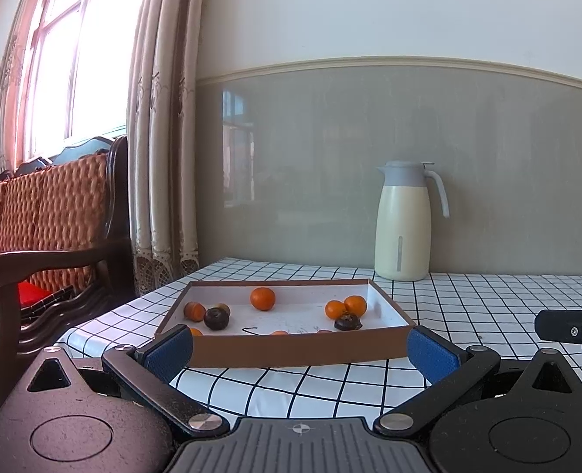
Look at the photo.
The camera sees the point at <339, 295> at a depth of 59.3 cm.
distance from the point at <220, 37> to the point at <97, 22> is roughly 93.0 cm
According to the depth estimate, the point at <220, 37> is 90.8 cm from the camera.
